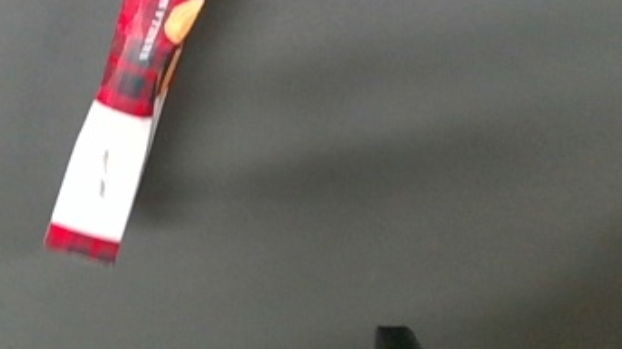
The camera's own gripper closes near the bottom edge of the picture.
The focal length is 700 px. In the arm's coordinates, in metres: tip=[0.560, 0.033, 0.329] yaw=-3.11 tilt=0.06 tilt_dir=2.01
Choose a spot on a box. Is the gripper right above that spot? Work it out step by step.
Box: pixel (149, 66)
Where the gripper would land: (184, 83)
Gap right in the image ≈ -0.016 m
Gap up in the image ≈ 0.029 m
Image right, in the arm's axes = (cos(yaw), sin(yaw)) = (cos(-3.11), sin(-3.11)) = (-1.000, -0.032)
Image up, in the arm's axes = (-sin(yaw), cos(yaw)) = (0.032, -1.000)
Move = gap right · image right + gap up · image up = -0.016 · (-1.000, -0.032) + 0.029 · (0.032, -1.000) = (0.017, -0.028) m
Goal = tip + move = (0.560, 0.033) + (0.017, -0.028) = (0.577, 0.005) m
Length of the move = √(0.017² + (-0.028)²) = 0.033 m
Lined up (within 0.02 m)? 0.033 ≥ 0.02, so no
